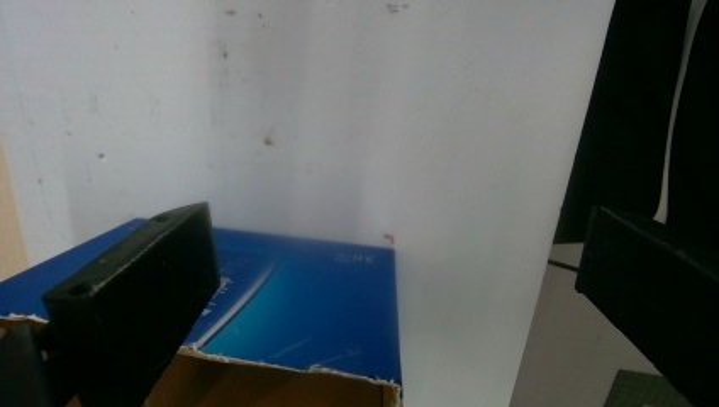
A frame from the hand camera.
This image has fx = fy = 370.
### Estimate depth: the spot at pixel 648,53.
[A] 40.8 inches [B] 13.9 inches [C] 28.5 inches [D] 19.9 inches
B

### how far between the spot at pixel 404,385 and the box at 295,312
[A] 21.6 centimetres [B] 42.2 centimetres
A

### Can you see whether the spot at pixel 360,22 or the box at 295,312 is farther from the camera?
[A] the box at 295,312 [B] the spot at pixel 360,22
B

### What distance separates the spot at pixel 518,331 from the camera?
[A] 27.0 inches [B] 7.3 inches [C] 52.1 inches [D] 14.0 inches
D

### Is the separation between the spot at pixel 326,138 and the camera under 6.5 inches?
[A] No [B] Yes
A

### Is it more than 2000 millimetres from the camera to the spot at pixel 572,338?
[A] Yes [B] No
B

